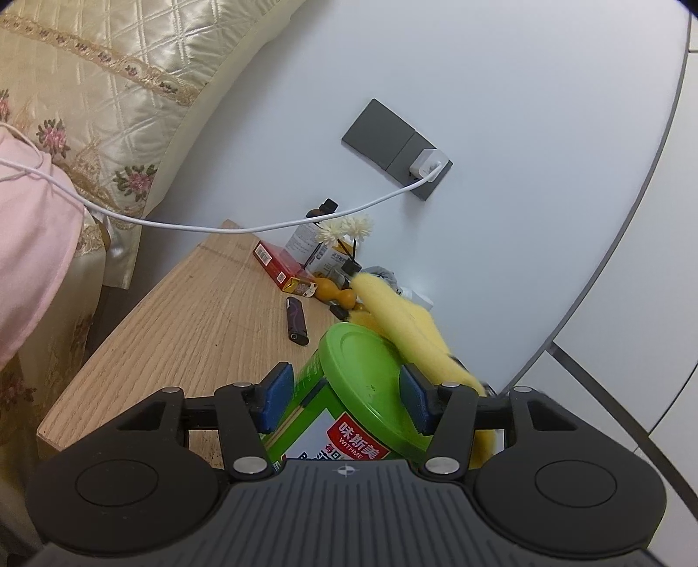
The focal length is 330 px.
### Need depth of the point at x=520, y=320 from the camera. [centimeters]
61.3 cm

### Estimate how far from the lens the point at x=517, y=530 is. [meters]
0.038 m

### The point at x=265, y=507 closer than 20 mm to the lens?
no

